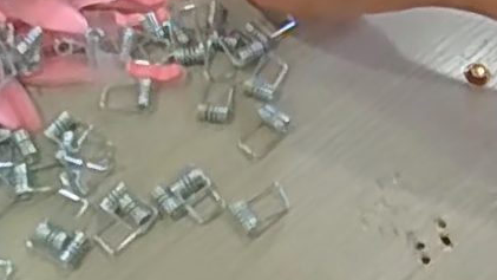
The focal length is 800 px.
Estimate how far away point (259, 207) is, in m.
0.329
